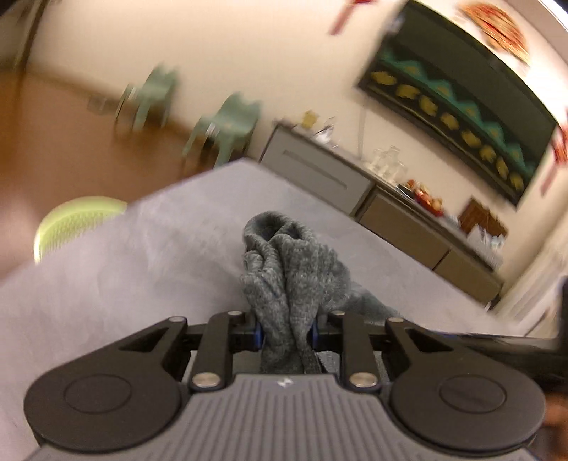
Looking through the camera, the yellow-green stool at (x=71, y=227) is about 0.47 metres away.
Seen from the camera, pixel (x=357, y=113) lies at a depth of 1.63 metres.
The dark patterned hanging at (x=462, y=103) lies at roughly 1.29 metres from the camera.
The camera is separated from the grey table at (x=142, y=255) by 0.23 metres.
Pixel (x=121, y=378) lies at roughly 0.05 metres from the camera.
